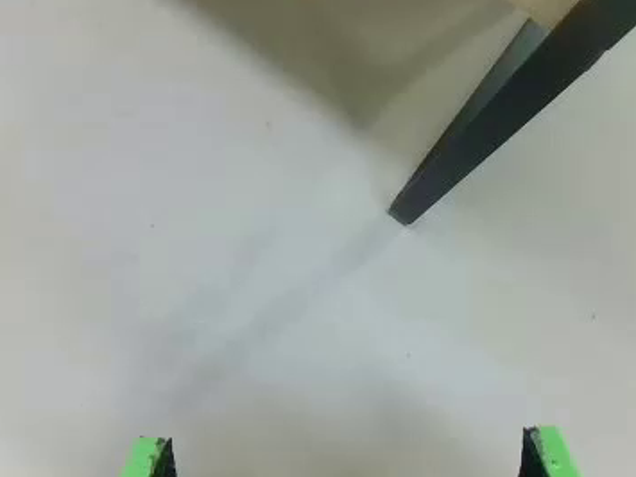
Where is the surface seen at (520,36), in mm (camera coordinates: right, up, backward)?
(94, 94, -281)

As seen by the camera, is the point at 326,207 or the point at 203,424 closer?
the point at 203,424

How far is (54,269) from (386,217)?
0.138m

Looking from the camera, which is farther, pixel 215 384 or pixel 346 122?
pixel 346 122

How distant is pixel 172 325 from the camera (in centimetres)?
25.0

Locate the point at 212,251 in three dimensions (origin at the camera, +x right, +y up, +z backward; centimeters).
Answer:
(-4.2, -0.5, -25.7)

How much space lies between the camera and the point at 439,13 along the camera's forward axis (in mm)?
291

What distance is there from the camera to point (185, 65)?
0.271 m

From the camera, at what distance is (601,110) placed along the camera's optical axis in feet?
0.965

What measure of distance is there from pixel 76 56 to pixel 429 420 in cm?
21.8

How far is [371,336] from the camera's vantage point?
0.851ft

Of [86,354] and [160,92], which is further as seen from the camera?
[160,92]

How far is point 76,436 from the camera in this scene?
0.776 ft

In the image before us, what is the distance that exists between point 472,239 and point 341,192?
60 mm

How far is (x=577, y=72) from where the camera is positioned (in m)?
0.129

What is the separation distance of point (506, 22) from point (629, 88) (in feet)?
0.241

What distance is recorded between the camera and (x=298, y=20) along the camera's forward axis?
281 mm

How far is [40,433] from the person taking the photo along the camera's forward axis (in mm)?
235

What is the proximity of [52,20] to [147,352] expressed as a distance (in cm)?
15.5

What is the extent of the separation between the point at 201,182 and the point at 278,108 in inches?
1.80

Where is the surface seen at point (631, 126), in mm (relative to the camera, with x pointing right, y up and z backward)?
(157, 56, -295)
